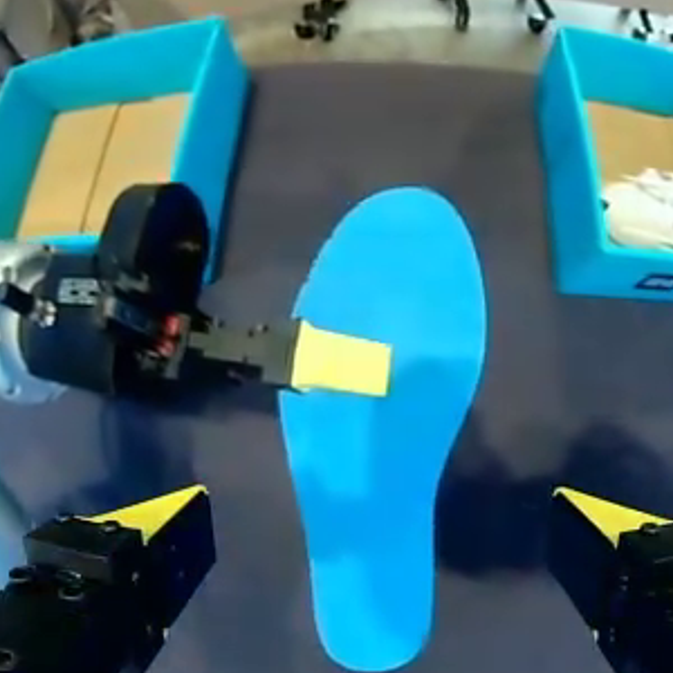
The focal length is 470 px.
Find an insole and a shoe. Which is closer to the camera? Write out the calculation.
Insole: at (391, 279), depth: about 21.8 cm
Shoe: at (651, 209), depth: about 46.7 cm
Comparison: 21.8 < 46.7
Answer: insole
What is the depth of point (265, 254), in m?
0.544
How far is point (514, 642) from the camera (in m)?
0.441
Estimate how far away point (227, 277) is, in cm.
53.9
